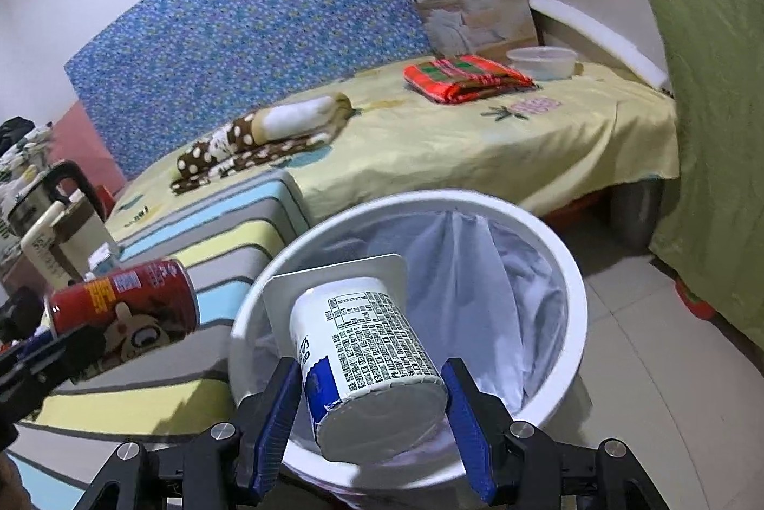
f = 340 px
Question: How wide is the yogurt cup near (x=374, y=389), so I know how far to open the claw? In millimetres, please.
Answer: 40 millimetres

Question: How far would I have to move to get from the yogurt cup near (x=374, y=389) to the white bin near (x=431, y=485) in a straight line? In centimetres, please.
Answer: 7.2 centimetres

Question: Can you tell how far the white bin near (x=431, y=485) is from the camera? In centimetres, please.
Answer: 12.4 centimetres

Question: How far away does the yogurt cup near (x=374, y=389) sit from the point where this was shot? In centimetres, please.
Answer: 9.1 centimetres

